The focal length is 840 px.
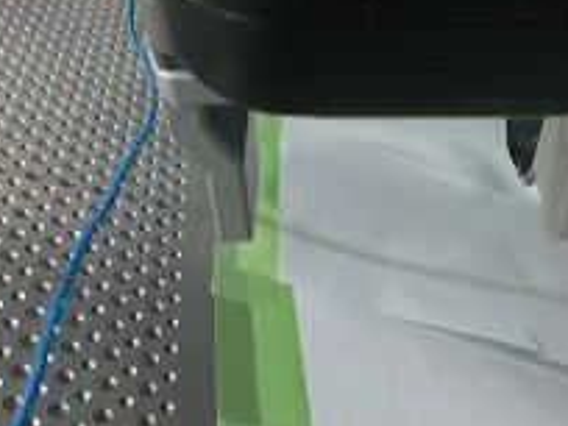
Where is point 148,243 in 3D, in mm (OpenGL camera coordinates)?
(-81, -18, -517)

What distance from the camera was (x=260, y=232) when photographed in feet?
1.843

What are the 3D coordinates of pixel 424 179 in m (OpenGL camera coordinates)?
(0.120, 0.029, -0.717)

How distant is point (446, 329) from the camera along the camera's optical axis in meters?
0.548

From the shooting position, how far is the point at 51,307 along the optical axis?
43.9 centimetres

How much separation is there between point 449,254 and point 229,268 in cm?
19.0

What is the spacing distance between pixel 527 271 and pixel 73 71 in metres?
0.382

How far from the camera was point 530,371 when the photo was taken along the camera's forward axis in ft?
1.773

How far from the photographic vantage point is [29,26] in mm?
698

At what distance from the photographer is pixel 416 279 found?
586mm

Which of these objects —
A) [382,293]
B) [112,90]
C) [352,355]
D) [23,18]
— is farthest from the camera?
[23,18]

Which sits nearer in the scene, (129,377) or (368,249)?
(129,377)

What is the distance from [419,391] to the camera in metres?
0.489

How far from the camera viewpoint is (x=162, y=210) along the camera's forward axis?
0.547m

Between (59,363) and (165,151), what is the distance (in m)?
0.221

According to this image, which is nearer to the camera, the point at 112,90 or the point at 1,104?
the point at 1,104

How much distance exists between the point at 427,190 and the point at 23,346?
37.8 cm

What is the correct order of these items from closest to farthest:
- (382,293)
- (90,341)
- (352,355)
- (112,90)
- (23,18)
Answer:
(90,341) < (352,355) < (382,293) < (112,90) < (23,18)

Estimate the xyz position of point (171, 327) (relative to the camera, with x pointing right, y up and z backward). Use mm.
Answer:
(-61, -62, -464)

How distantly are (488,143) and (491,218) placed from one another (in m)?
0.155

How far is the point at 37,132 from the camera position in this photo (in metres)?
0.576

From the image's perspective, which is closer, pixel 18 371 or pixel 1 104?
pixel 18 371

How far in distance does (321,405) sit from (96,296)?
0.135 meters
